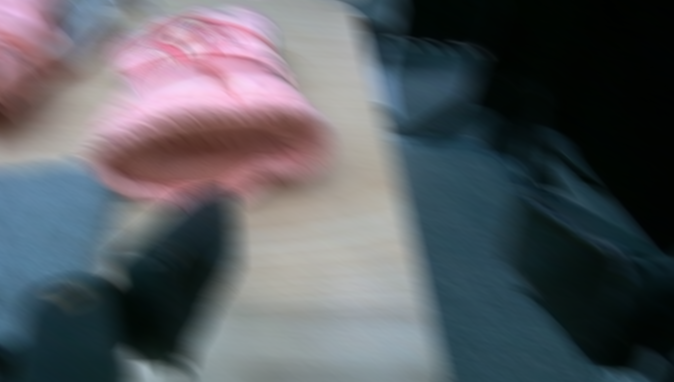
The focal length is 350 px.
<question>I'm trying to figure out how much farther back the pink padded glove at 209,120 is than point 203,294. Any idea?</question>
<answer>Depth difference is 5.6 cm.</answer>
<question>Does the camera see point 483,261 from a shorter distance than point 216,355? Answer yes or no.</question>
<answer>no</answer>
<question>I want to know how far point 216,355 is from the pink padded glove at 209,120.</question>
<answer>About 8.5 cm apart.</answer>
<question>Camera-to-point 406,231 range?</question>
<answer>Roughly 16.7 cm.</answer>
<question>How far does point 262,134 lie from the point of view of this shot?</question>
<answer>I'd say 16.1 cm.</answer>
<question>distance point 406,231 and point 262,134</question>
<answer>It's about 8.2 cm.</answer>
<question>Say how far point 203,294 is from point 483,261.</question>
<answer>97.2 cm</answer>
